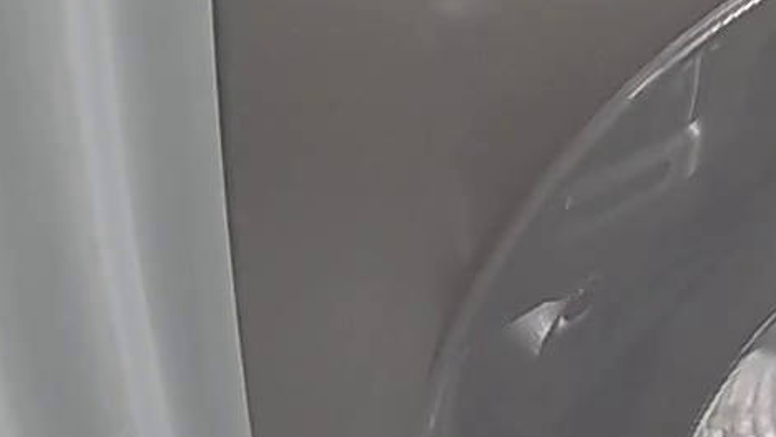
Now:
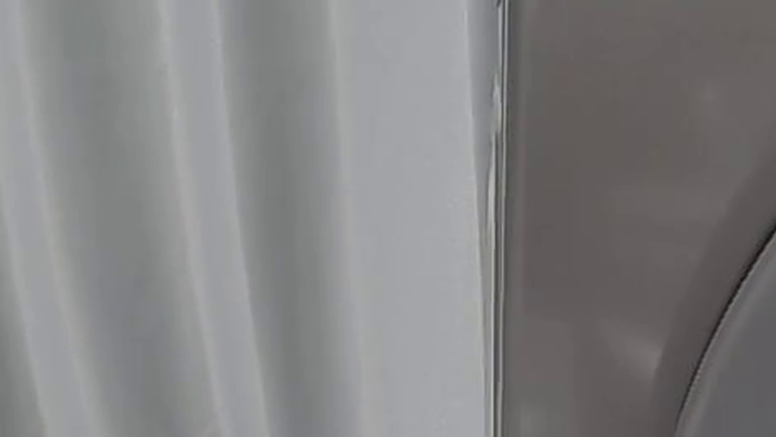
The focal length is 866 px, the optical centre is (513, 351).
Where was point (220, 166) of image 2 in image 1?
[120, 167]
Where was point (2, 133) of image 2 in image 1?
out of view
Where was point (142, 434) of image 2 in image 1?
[54, 435]
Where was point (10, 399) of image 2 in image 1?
out of view
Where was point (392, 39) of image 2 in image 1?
hidden
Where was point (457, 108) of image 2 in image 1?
hidden
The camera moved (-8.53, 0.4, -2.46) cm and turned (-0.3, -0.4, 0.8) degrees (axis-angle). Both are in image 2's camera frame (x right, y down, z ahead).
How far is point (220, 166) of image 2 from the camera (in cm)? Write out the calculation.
In image 1: (120, 167)
Lens distortion: too large to triangulate
Estimated depth: about 77.0 cm
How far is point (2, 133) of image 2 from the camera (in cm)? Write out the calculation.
In image 1: out of view, so can't triangulate
Estimated depth: about 77.3 cm
